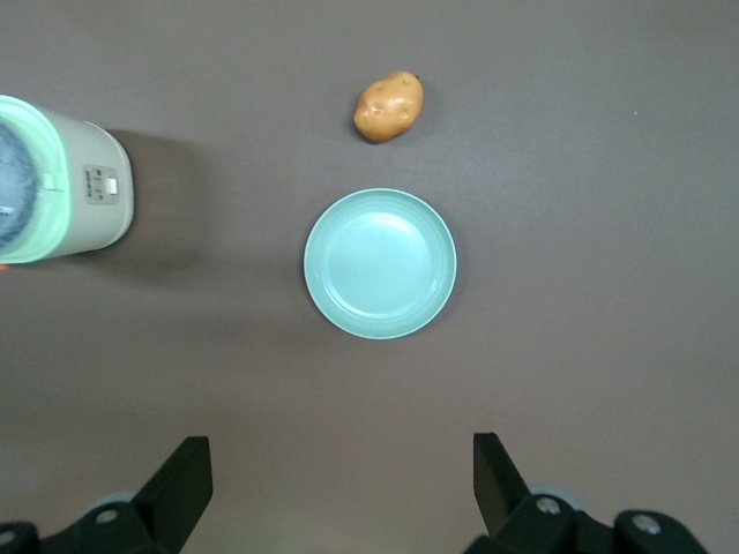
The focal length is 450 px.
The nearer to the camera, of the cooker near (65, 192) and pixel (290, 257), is the cooker near (65, 192).
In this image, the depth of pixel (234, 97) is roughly 566 millimeters.
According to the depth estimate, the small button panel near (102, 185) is 497 millimeters from the camera.
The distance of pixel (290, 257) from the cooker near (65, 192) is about 259 millimeters.
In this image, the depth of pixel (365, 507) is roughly 656 millimeters.
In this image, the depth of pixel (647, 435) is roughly 639 millimeters.
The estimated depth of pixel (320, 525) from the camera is 661 millimeters.
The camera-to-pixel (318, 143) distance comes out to 575 millimeters.
